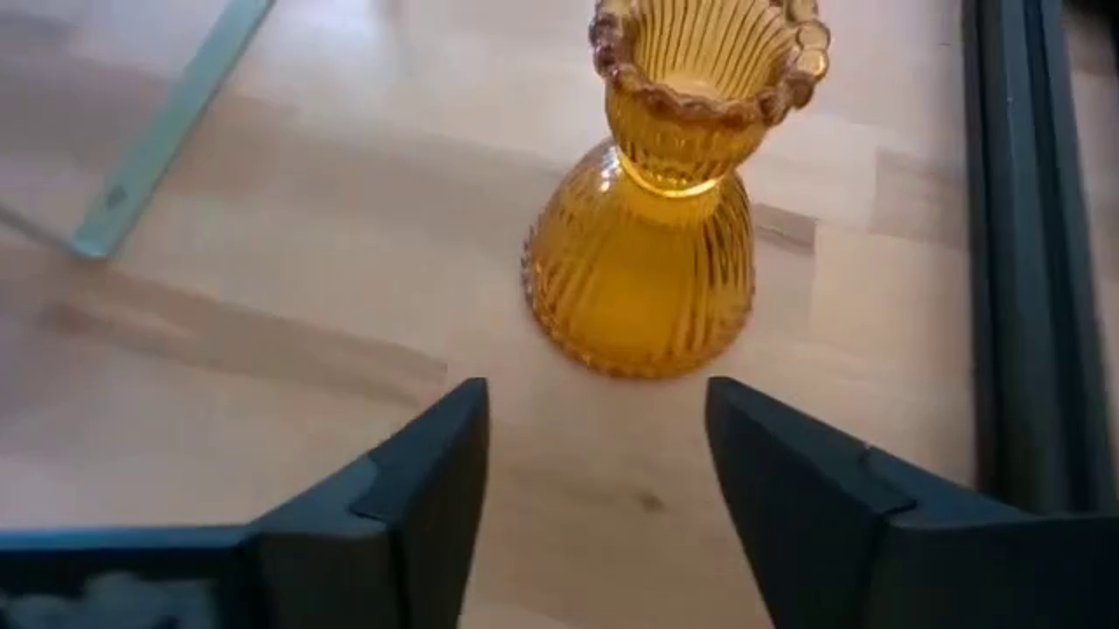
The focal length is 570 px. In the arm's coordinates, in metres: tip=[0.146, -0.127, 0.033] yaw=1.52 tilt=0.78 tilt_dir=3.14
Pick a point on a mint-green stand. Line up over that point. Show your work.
Mint-green stand: pixel (118, 207)
Where the gripper would land: (605, 453)
Gap right in the picture ≈ -0.157 m
Gap up in the picture ≈ 0.079 m
Picture right, in the arm's axes = (cos(yaw), sin(yaw)) = (cos(1.52), sin(1.52)) = (0.051, 0.999)
Picture up, in the arm's axes = (-sin(yaw), cos(yaw)) = (-0.999, 0.051)
Move = gap right * picture right + gap up * picture up = -0.157 * (0.051, 0.999) + 0.079 * (-0.999, 0.051) = (-0.087, -0.153) m
Goal = tip + move = (0.146, -0.127) + (-0.087, -0.153) = (0.059, -0.280) m
Length of the move = sqrt((-0.087)^2 + (-0.153)^2) = 0.176 m
Lined up to begin with (within 0.02 m)? 0.176 >= 0.02, so no
